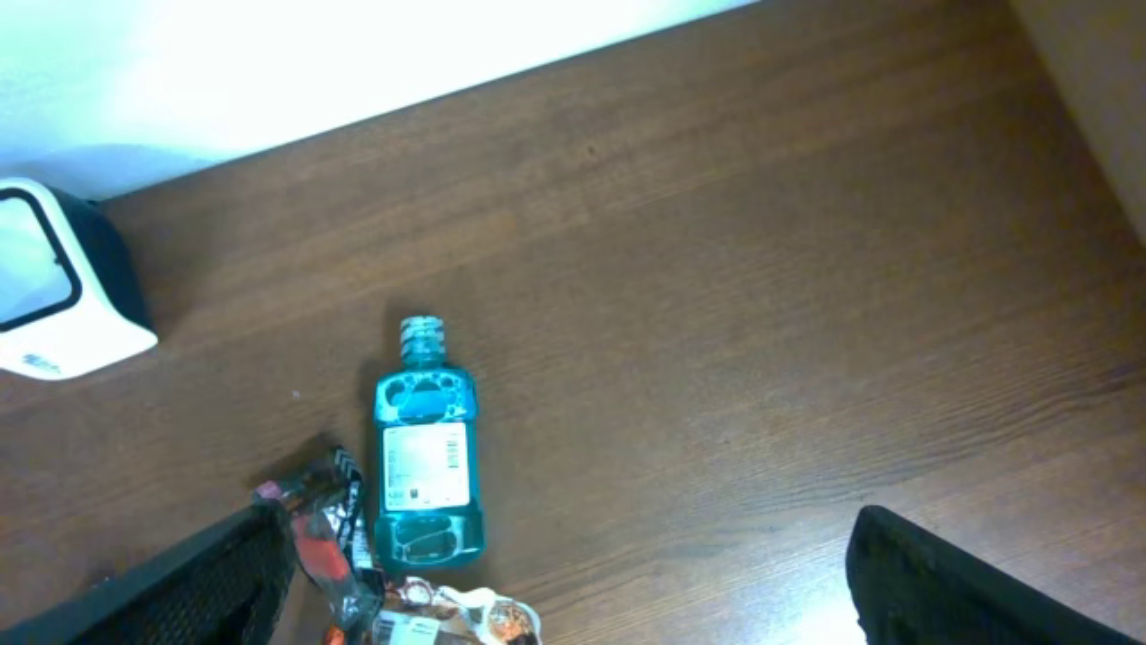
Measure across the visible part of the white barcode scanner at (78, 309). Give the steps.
True size ≈ 13.2 cm
Endpoints: (78, 199), (78, 375)
Size in the image = 375 - 199 = 176 px
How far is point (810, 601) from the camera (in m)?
0.422
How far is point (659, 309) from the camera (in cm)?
46.4
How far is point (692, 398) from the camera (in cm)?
45.0
